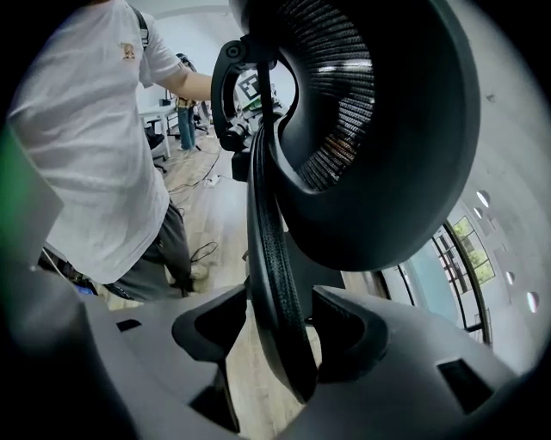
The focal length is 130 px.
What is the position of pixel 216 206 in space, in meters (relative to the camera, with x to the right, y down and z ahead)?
(-0.718, -0.169, 1.459)

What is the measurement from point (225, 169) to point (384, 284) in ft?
9.635

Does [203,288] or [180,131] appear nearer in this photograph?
[203,288]

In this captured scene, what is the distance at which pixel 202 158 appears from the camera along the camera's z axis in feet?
6.465

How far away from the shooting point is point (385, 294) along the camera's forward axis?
1331 mm

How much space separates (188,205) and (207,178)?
56.8 centimetres

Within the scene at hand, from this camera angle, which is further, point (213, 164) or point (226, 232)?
point (213, 164)

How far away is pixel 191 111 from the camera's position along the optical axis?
1678 millimetres

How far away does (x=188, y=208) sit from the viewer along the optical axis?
1.334 m

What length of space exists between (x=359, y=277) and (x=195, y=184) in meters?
2.540

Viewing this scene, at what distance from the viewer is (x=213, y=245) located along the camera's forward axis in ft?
3.874

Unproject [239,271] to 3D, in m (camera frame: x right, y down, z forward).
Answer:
(-0.336, 0.458, 1.109)

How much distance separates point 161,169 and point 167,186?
0.385 m

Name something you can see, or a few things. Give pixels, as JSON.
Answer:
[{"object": "headrest", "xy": [387, 130]}]

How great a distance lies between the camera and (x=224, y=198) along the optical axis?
5.154 feet

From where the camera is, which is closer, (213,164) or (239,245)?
(239,245)

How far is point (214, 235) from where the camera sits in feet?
4.084

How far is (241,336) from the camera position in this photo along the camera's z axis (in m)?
0.796
